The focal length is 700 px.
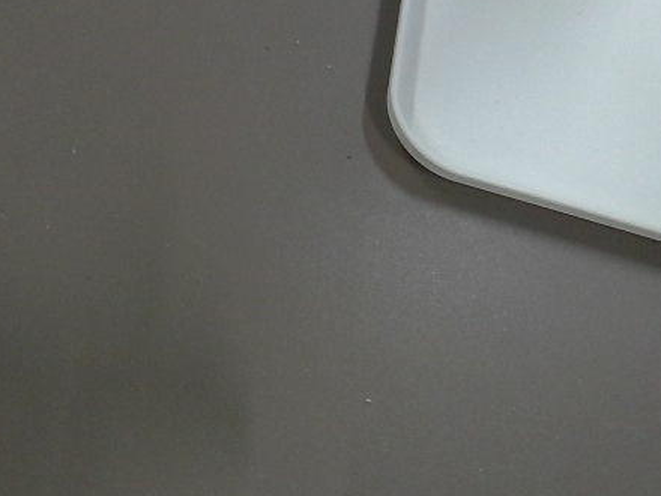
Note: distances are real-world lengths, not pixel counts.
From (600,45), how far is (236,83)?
19.3 cm

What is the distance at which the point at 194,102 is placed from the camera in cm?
28.1

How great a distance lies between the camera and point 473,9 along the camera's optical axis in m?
0.346

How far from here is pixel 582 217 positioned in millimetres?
318

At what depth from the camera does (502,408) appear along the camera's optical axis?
27.6 centimetres

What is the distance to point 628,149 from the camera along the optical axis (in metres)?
0.344

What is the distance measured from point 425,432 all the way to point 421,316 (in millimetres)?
44

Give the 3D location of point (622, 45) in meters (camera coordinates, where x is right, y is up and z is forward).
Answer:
(0.149, 0.103, 0.370)

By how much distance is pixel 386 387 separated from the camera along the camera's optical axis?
0.264 m

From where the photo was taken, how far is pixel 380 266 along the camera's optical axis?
281 millimetres

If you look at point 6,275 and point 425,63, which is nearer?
point 6,275

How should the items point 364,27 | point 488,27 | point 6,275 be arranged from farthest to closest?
point 488,27 → point 364,27 → point 6,275

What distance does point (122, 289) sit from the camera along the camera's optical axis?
245 millimetres

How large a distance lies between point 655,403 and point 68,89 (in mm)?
269

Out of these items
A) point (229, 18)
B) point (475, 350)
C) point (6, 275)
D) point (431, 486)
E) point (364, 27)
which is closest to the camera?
point (6, 275)

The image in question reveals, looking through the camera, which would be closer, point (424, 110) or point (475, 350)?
point (475, 350)

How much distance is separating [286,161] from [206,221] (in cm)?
4.4

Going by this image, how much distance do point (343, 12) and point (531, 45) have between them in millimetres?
96

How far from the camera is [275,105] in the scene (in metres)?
0.292

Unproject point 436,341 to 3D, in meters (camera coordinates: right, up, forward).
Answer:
(0.041, -0.037, 0.277)

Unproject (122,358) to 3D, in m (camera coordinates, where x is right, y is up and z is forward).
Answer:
(-0.072, -0.038, 0.237)

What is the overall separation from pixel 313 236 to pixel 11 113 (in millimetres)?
124

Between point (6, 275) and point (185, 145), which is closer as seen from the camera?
point (6, 275)
